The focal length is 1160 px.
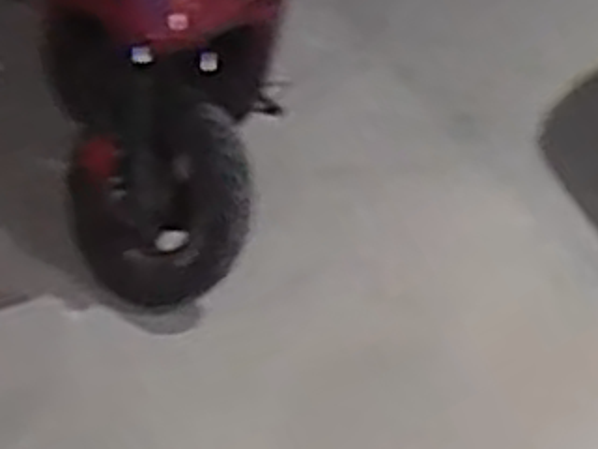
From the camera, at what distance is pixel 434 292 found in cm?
208.2

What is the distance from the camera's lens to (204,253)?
200.7 centimetres

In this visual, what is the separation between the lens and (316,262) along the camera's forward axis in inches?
84.09

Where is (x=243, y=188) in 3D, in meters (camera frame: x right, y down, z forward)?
(-0.088, -0.060, 1.932)

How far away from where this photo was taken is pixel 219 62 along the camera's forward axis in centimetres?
202.1

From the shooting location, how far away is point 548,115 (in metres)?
2.565

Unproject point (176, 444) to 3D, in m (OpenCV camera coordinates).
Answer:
(-0.192, 0.350, 1.862)

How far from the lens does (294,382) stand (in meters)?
1.960

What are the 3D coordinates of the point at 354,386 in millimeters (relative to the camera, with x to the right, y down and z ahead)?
(96, 273, 1955)

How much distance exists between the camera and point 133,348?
201.4 cm

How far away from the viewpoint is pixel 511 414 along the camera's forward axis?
1875 millimetres

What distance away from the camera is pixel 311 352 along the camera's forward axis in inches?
78.88
